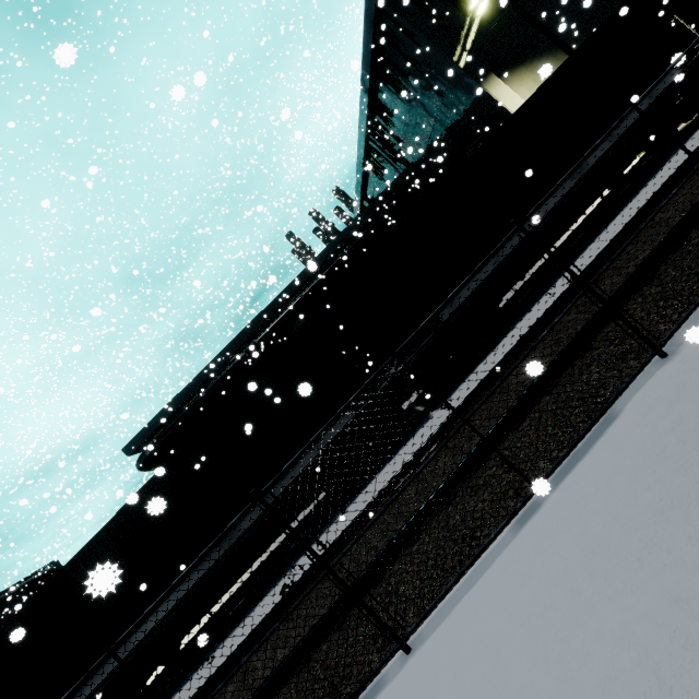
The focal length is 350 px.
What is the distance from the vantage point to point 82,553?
28.7 feet

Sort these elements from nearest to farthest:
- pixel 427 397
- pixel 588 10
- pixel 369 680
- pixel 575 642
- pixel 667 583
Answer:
1. pixel 667 583
2. pixel 575 642
3. pixel 369 680
4. pixel 427 397
5. pixel 588 10

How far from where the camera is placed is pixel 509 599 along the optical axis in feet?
9.87

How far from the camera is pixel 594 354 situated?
477 centimetres

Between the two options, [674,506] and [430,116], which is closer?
[674,506]

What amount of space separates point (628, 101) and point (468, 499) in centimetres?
1246

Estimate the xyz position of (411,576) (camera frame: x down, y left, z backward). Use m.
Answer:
(2.77, -0.75, -4.27)

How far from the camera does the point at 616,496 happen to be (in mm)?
2934

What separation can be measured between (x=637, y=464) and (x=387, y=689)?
3118mm

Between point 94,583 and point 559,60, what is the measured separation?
89.2ft

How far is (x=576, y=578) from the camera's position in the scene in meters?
2.68

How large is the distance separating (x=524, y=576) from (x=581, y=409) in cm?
211

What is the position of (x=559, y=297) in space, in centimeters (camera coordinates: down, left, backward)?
(-109, -440, -732)

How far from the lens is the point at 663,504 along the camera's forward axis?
261 centimetres

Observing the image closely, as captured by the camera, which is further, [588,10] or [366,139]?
[366,139]

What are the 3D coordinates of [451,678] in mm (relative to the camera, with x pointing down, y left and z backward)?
(2711, -841, -2877)

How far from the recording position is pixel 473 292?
9.16 metres

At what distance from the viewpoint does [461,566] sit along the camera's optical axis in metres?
3.80

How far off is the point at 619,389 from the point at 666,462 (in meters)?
1.17

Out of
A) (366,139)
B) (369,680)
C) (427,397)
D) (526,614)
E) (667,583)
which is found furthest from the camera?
(366,139)

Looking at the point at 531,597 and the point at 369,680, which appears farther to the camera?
the point at 369,680

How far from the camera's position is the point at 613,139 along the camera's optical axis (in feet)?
31.9

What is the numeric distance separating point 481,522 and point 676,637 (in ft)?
7.10
